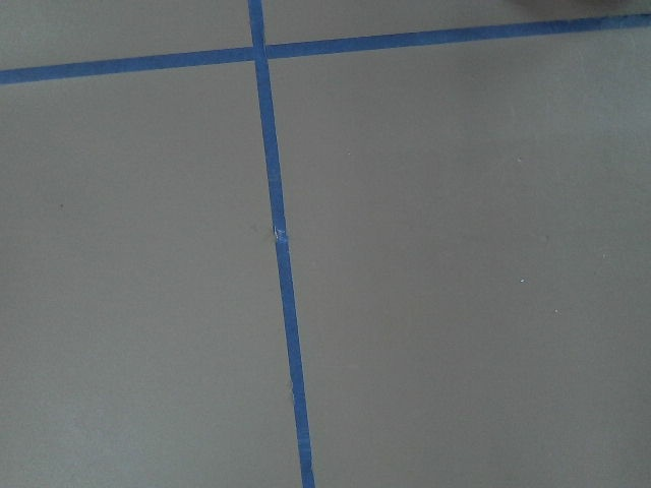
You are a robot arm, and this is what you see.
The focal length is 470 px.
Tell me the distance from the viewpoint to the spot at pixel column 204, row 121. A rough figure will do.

14 inches.

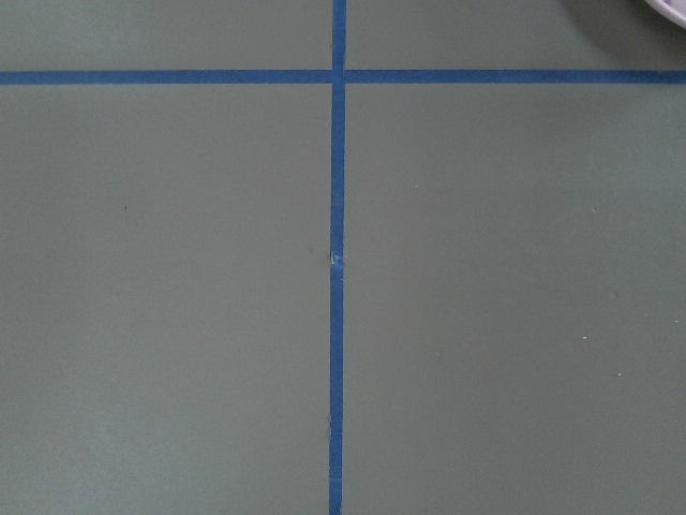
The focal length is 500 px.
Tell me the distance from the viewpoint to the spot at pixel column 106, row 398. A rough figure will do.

15 inches.

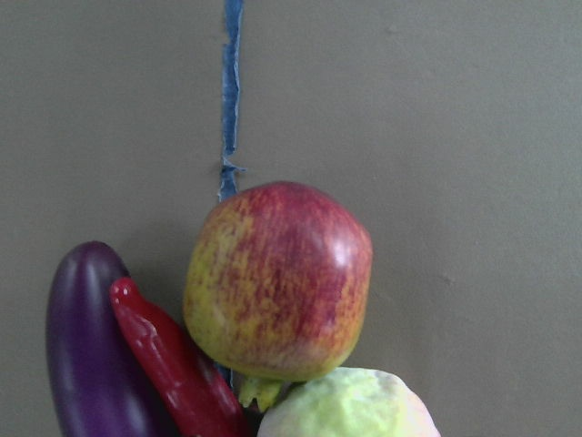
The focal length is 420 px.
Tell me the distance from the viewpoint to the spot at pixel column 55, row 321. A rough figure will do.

7 inches.

